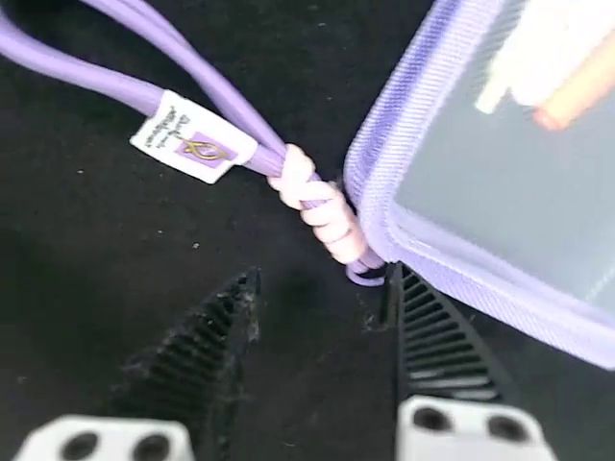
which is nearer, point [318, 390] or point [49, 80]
point [49, 80]
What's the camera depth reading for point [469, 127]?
152 mm
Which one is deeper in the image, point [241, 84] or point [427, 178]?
point [427, 178]
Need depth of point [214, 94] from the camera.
130 mm
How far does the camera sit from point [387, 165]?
143 mm
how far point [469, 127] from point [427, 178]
22 mm
